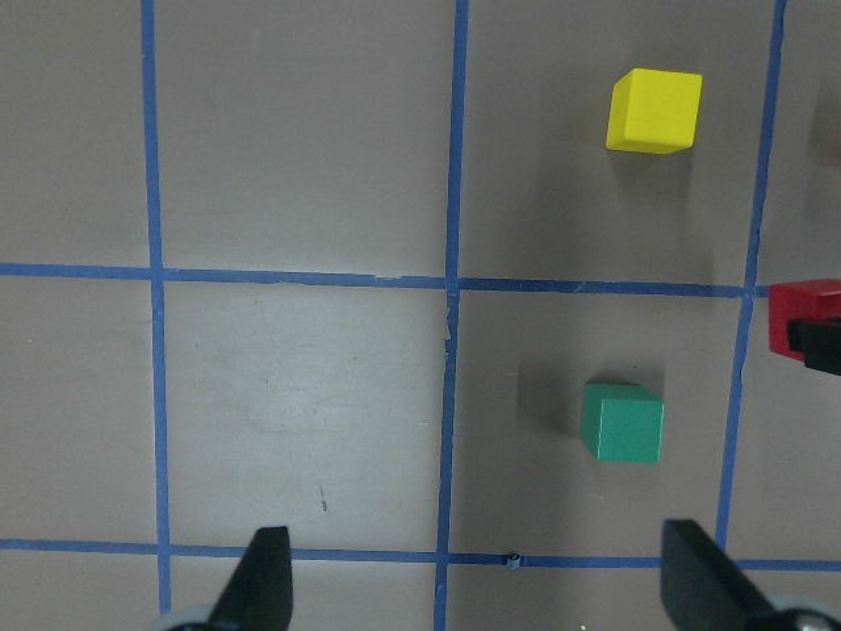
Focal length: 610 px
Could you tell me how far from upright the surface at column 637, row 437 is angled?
approx. 89 degrees
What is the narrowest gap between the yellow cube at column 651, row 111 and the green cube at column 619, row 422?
approx. 18 cm
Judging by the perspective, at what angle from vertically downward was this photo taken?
approx. 8 degrees
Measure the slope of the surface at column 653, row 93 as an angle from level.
approx. 2 degrees
